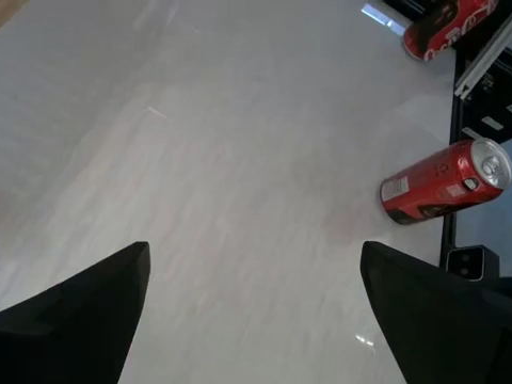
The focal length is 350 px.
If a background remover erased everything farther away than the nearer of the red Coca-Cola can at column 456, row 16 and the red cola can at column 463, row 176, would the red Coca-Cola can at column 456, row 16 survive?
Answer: no
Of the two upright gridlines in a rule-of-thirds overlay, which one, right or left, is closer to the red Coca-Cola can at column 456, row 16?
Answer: right
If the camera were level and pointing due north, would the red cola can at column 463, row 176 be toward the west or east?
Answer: east
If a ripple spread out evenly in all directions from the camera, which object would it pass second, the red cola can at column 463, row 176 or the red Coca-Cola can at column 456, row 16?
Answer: the red Coca-Cola can
